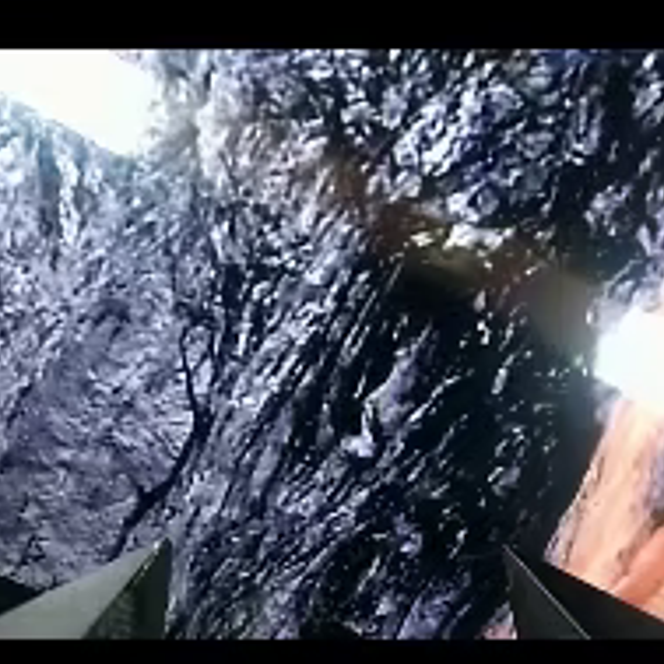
point (426,184) depth value ... 299 millimeters.
sensor-to-point (36,528) distance ... 338 millimeters.
depth to point (247,356) ... 316 millimeters.
point (100,107) distance to camera ... 286 millimeters.
point-to-point distance point (36,528)–point (426,184) ... 217 millimeters.
